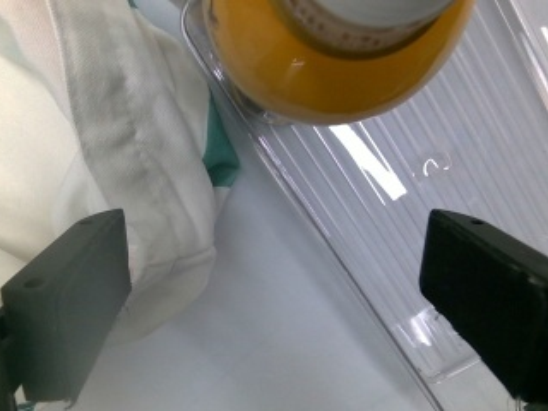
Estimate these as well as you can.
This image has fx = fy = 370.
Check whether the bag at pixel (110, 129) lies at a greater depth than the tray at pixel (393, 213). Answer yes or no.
No.
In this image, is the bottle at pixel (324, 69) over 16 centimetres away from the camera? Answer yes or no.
No.
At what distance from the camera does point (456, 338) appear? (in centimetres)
25.2 centimetres.
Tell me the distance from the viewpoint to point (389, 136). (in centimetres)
21.9 centimetres.
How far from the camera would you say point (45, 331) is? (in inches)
2.4 inches.
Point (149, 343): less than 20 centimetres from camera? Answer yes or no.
No.
